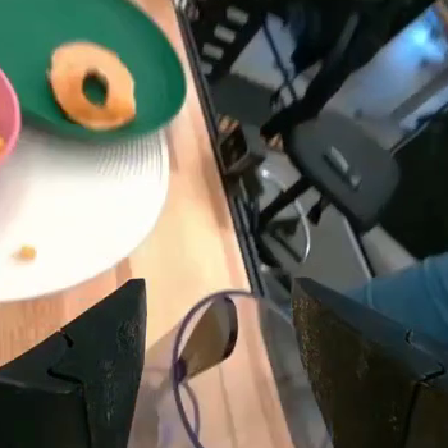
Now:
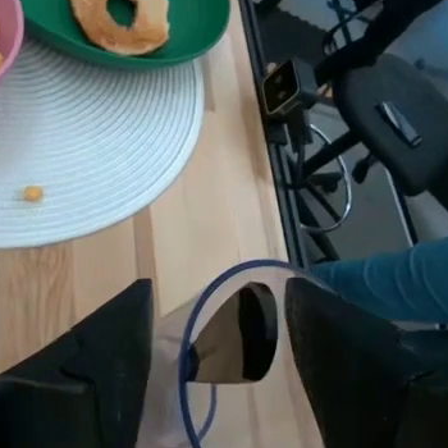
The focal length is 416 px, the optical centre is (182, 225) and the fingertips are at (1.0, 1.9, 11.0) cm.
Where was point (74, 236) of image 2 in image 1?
[65, 287]
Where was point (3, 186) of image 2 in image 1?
[1, 248]
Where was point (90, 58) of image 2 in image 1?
[70, 134]
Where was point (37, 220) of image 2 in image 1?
[32, 275]
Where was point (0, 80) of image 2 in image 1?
[4, 160]
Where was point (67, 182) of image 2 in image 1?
[56, 241]
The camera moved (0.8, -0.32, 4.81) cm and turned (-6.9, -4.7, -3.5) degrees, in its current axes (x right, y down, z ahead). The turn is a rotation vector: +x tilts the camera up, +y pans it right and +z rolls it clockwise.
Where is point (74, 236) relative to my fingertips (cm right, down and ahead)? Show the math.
Same point in image 1: (65, 287)
Lens distortion: small
With the camera's turn undone = (65, 287) rotated by (6.9, 4.7, 3.5) degrees = (100, 230)
Disparity in x = 100 - 74 = 26 px
Pixels from centre = 100 - 182 = -82 px
Depth = (focal length * move right - pixels from centre * move ahead) / disparity = (416 * 0.8 - (-82) * 4.81) / 26 = (332.8 - (-394.42)) / 26 = 727.22 / 26 = 28.0 cm
Right of the camera = (x - centre x) * depth / focal length = (74 - 182) * 28.0 / 416 = -7.3 cm
Down from the camera = (y - centre y) * depth / focal length = (236 - 225) * 28.0 / 416 = 0.7 cm
Offset = (right, down, depth) - fingertips = (-7.3, 0.7, 28.0) - (1.0, 1.9, 11.0) = (-8.3, -1.2, 17.0) cm
Between the fingers? no
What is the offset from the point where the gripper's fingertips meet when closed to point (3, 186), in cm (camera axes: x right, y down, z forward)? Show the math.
Same point in image 1: (1, 248)
Lens distortion: small
With the camera's turn undone = (1, 248) rotated by (6.9, 4.7, 3.5) degrees = (40, 188)
Disparity in x = 40 - 3 = 37 px
Pixels from centre = 40 - 182 = -142 px
Depth = (focal length * move right - pixels from centre * move ahead) / disparity = (416 * 0.8 - (-142) * 4.81) / 37 = (332.8 - (-683.02)) / 37 = 1015.82 / 37 = 27.5 cm
Right of the camera = (x - centre x) * depth / focal length = (3 - 182) * 27.5 / 416 = -11.8 cm
Down from the camera = (y - centre y) * depth / focal length = (186 - 225) * 27.5 / 416 = -2.6 cm
Offset = (right, down, depth) - fingertips = (-11.8, -2.6, 27.5) - (1.0, 1.9, 11.0) = (-12.8, -4.5, 16.5) cm
Between the fingers? no
